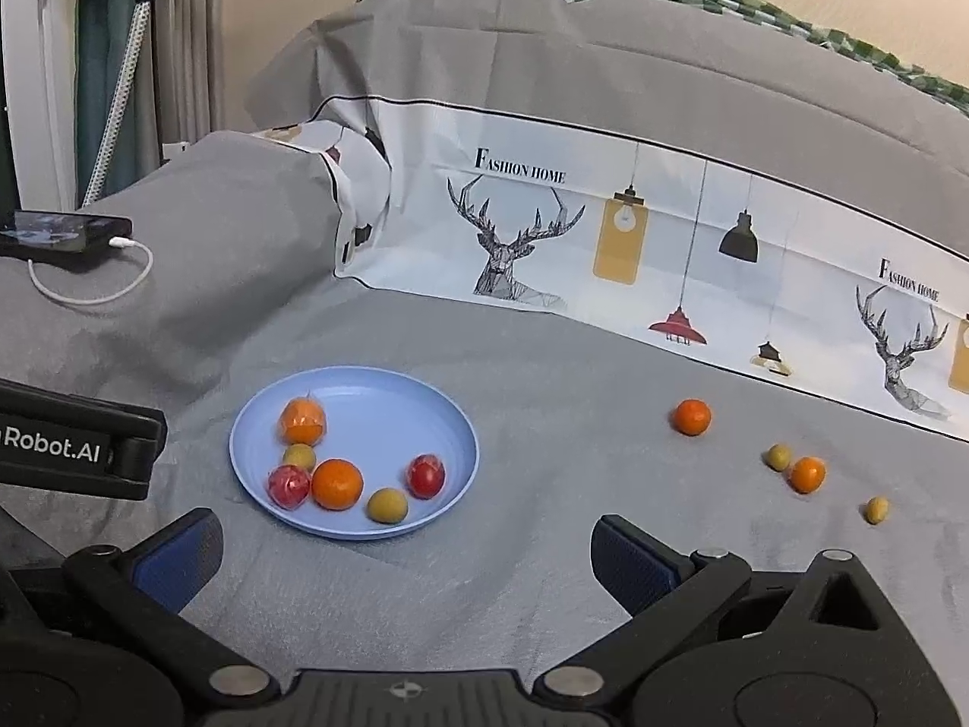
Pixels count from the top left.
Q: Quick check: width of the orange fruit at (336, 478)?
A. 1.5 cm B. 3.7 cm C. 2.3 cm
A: B
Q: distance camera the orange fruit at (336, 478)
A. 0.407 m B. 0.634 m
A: A
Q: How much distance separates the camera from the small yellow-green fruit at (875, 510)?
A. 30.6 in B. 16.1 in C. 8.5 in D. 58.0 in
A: B
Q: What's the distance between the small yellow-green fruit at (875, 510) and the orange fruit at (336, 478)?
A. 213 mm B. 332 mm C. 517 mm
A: C
